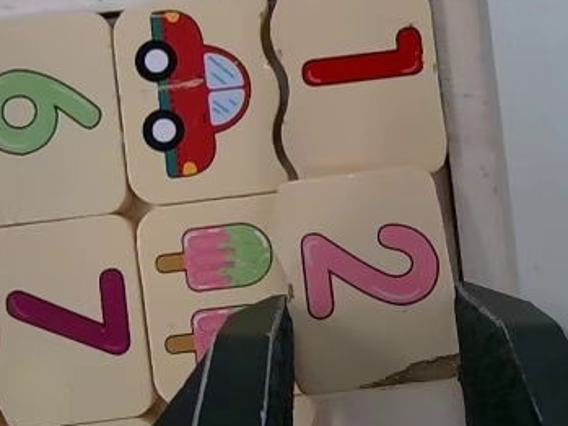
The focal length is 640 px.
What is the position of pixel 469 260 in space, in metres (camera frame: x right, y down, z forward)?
(0.033, 0.009, 0.113)

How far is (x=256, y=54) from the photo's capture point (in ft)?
0.377

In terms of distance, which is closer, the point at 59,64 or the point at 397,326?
the point at 397,326

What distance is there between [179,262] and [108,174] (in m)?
0.020

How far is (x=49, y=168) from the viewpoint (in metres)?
0.114

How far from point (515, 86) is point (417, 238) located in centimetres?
3.9

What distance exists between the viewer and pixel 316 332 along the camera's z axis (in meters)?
0.096

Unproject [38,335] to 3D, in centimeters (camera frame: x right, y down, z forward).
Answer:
(-4.3, 2.1, 11.1)

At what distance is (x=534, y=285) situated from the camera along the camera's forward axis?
11.4 cm

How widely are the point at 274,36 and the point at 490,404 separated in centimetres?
7.1

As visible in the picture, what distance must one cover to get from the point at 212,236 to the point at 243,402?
0.046 meters

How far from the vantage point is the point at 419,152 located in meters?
0.113

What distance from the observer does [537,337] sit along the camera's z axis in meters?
0.076

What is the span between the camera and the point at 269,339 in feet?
0.270

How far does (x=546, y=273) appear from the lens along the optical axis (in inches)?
4.51

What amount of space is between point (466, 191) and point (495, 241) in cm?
1.1

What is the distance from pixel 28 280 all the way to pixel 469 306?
74 millimetres

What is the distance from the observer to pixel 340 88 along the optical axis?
4.48 inches

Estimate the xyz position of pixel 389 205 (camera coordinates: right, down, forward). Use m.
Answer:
(0.016, -0.001, 0.100)
